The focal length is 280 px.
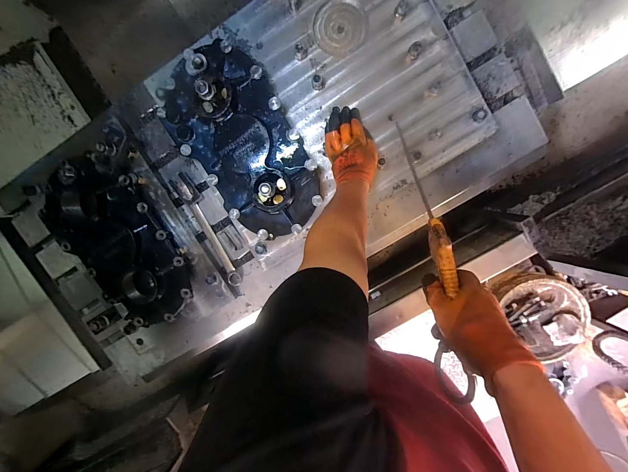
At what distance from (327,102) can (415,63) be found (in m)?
0.197

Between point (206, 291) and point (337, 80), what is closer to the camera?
point (337, 80)

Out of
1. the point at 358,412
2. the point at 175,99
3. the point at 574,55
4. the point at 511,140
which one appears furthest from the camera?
the point at 574,55

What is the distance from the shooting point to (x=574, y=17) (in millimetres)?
696

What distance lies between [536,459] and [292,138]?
22.71 inches

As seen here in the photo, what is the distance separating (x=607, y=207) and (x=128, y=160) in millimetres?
1132

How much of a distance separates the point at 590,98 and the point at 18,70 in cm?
229.5

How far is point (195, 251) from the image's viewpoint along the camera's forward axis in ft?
2.180

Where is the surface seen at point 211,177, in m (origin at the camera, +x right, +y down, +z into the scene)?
(-0.214, -0.123, 0.589)

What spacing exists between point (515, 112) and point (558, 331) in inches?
31.76

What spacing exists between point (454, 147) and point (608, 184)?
0.436m

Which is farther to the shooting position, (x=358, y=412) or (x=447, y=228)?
(x=447, y=228)

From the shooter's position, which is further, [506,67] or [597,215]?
[597,215]

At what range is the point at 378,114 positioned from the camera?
604mm

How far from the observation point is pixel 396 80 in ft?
1.948

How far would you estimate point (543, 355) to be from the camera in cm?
99.5

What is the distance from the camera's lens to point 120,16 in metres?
0.905

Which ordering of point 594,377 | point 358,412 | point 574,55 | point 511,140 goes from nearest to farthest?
1. point 358,412
2. point 511,140
3. point 574,55
4. point 594,377

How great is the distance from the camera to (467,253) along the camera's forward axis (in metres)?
0.791

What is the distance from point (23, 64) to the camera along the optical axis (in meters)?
1.239

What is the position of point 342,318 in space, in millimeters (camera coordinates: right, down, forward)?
(25, 74, 251)

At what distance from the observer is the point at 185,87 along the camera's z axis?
0.558 m

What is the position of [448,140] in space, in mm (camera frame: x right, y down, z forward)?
(290, -205, 604)
